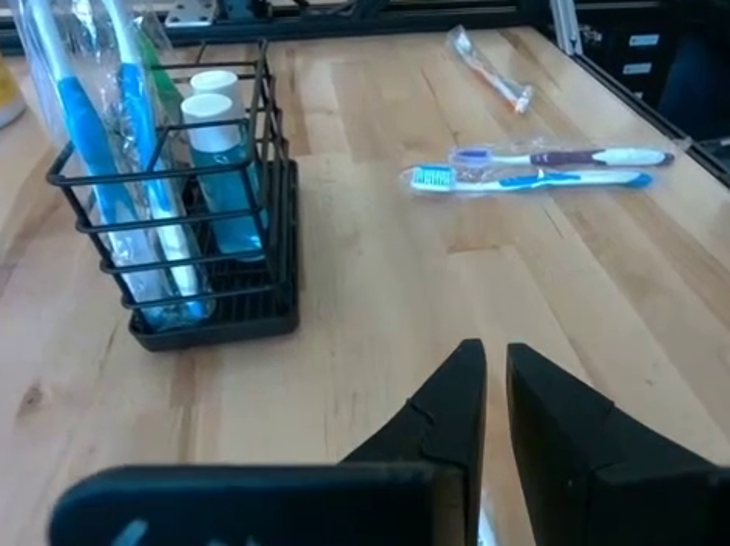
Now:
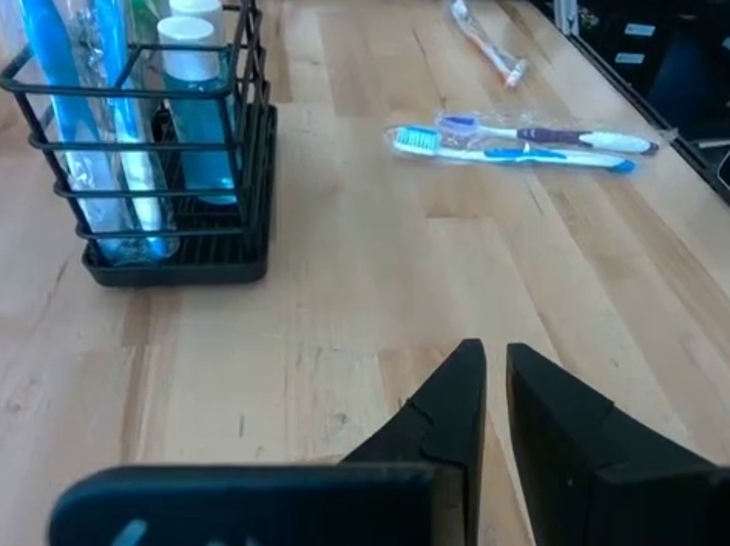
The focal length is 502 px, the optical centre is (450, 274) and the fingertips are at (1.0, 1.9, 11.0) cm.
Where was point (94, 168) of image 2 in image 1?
[134, 244]
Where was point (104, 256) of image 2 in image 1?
[148, 323]
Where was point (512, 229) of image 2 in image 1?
[534, 256]
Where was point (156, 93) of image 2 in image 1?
[184, 171]
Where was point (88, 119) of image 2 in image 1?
[125, 199]
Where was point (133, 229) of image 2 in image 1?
[172, 295]
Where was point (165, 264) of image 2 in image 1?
[205, 325]
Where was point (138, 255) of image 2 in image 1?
[178, 319]
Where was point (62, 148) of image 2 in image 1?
[105, 230]
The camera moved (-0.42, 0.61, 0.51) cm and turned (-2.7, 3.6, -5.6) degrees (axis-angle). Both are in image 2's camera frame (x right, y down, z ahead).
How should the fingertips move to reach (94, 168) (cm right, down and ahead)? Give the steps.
Same point in image 1: (134, 244)
Lens distortion: small
Corrected for the turn = (134, 244) rotated by (2.7, -3.6, 5.6) degrees = (92, 185)
Shift in y = 185 − 168 = 17 px
Pixels from centre = 185 − 274 = -89 px
Depth = (focal length × move down − pixels from centre × move ahead) ÷ shift = (502 × 0.61 − (-89) × 0.51) ÷ 17 = (306.22 − (-45.39)) ÷ 17 = 351.61 ÷ 17 = 20.7 cm
Right of the camera ≈ -14.9 cm
Down from the camera ≈ -4.4 cm
Offset = (right, down, depth) − fingertips = (-14.9, -4.4, 20.7) − (1.0, 1.9, 11.0) = (-15.9, -6.3, 9.7) cm
Between the fingers? no
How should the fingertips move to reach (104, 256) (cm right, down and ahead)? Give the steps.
Same point in image 1: (148, 323)
Lens distortion: small, but the parallax is too slight for a reliable depth
Estimated depth ≈ 23.1 cm
Right of the camera ≈ -16.2 cm
Down from the camera ≈ -0.8 cm
Offset = (right, down, depth) − fingertips = (-16.2, -0.8, 23.1) − (1.0, 1.9, 11.0) = (-17.2, -2.7, 12.1) cm
Between the fingers? no
